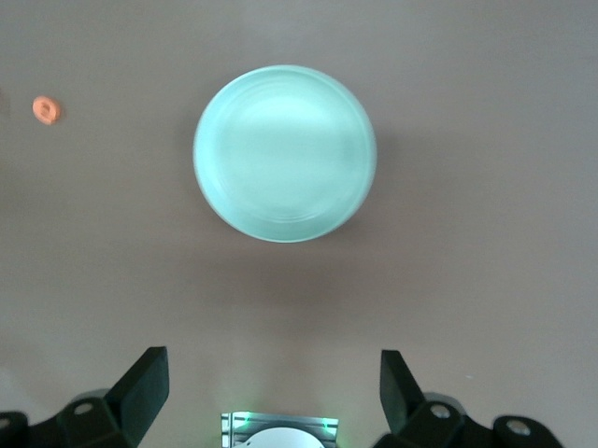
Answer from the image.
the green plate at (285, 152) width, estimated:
20.2 centimeters
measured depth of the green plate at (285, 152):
41.9 centimeters
